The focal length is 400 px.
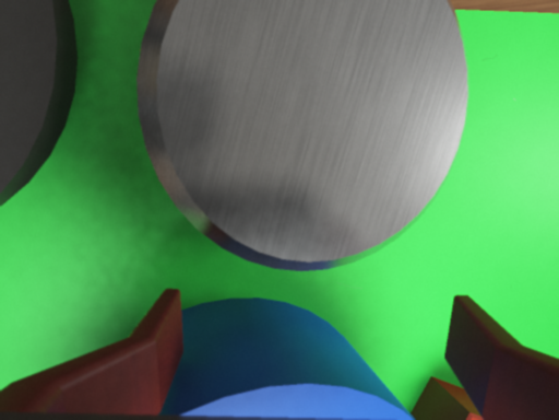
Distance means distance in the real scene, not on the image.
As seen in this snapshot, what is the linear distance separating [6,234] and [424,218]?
0.444ft

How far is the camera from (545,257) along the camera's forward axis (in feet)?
0.56

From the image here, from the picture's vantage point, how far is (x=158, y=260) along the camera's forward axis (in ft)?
0.41

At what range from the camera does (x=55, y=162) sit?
112mm

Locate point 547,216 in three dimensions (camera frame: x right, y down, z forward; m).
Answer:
(0.111, 0.002, 0.167)

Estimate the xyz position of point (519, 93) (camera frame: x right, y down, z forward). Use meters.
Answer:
(0.089, -0.043, 0.151)

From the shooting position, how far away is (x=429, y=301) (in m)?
0.16

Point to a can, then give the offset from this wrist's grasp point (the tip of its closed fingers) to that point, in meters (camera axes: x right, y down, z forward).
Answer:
(302,120), offset (-0.004, -0.049, -0.009)

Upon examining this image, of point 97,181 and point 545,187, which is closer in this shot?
point 97,181

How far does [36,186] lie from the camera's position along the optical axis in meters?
0.11

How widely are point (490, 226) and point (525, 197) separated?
0.063 feet

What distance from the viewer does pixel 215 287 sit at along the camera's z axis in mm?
133

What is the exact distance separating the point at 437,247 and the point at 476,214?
0.02 m

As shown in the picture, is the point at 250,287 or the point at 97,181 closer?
the point at 97,181

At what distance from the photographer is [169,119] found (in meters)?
0.09

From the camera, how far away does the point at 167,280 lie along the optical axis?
0.13m

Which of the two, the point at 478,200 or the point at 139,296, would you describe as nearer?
the point at 139,296
